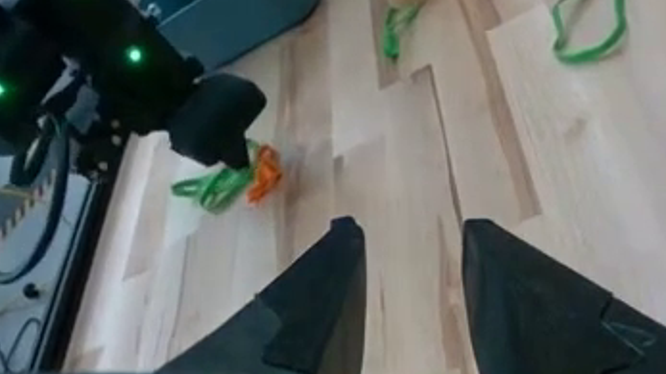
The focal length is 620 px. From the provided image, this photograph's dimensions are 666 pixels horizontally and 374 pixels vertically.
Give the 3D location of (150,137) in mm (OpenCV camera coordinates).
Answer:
(-188, -53, 650)

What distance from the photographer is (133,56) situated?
0.40 meters

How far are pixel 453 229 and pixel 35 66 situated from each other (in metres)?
0.26

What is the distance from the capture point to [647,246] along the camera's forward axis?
0.28 metres

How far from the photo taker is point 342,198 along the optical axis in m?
0.42

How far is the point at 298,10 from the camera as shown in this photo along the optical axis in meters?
0.57

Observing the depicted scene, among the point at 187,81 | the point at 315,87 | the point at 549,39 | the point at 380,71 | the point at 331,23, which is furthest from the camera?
the point at 331,23

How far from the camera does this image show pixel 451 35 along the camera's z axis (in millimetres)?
437

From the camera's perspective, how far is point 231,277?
0.45 meters

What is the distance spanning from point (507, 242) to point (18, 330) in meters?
2.72

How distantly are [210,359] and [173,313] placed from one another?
425mm

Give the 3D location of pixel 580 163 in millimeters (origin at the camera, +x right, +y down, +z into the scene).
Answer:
(129, -12, 318)

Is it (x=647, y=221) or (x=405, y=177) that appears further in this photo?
(x=405, y=177)

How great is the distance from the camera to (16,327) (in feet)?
8.14

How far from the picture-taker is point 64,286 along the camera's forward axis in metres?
0.56

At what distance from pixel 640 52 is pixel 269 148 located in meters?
0.28

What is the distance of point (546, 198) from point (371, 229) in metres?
0.11

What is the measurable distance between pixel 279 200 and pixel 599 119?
9.12 inches

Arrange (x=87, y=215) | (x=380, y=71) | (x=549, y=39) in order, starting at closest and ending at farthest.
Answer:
(x=549, y=39)
(x=380, y=71)
(x=87, y=215)

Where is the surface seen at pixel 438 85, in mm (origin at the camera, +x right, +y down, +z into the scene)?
(72, -70, 418)

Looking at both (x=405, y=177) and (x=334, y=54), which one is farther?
(x=334, y=54)

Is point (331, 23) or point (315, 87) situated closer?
point (315, 87)

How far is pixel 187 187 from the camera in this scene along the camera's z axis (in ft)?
1.78
